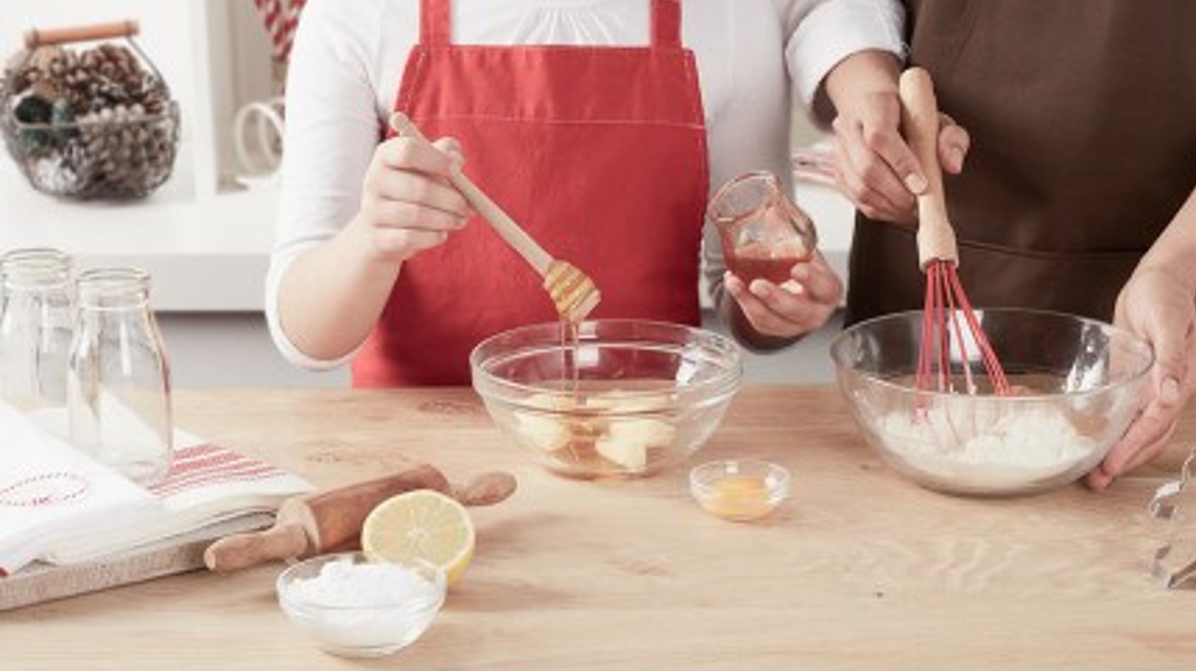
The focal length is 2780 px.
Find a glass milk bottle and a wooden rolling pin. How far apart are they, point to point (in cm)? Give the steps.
Glass milk bottle: pixel (121, 376), depth ~ 193.6 cm
Wooden rolling pin: pixel (342, 518), depth ~ 188.7 cm
Offset in the image plane ~ 18.7 cm
Depth offset = 193.6 - 188.7 = 4.9 cm
Total distance = sqrt(offset in the image plane**2 + depth offset**2) = sqrt(18.7**2 + 4.9**2) = 19.3 cm
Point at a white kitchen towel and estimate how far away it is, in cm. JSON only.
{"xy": [188, 501], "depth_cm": 188.9}
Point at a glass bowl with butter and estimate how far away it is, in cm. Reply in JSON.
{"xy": [607, 392], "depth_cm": 210.3}
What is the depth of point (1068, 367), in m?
2.158
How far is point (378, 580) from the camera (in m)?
1.760
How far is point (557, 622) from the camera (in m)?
1.784
